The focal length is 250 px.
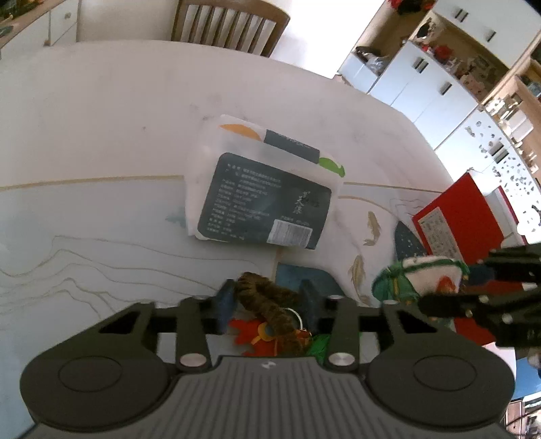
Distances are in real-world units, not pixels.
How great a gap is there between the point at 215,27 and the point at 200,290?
1.08 m

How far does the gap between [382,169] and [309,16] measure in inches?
39.13

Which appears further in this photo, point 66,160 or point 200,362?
point 66,160

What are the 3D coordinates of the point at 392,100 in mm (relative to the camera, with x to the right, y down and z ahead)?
(1231, -1242, 2090)

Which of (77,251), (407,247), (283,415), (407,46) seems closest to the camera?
(283,415)

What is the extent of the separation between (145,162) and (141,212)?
51 mm

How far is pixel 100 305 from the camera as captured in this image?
0.13m

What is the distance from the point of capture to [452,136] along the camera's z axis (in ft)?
5.25

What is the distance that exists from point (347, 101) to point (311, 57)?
88.6 cm

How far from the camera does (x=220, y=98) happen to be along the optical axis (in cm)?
27.8

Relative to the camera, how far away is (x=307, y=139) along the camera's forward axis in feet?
0.98

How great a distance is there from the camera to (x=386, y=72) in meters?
2.05

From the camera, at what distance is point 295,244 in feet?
0.61

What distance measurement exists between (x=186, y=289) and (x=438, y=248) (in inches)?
11.90

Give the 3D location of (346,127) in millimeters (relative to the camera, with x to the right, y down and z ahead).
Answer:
(122, -152, 364)

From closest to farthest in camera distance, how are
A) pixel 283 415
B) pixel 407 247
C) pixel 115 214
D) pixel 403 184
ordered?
pixel 283 415 → pixel 115 214 → pixel 407 247 → pixel 403 184

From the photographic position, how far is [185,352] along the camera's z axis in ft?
0.20

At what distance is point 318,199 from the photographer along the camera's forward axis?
175 millimetres

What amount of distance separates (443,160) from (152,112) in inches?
88.05

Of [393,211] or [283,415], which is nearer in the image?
[283,415]

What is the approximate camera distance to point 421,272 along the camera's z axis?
0.16 m

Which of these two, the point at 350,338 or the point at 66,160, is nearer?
the point at 350,338

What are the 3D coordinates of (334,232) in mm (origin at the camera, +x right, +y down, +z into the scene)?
(63, 8, 237)
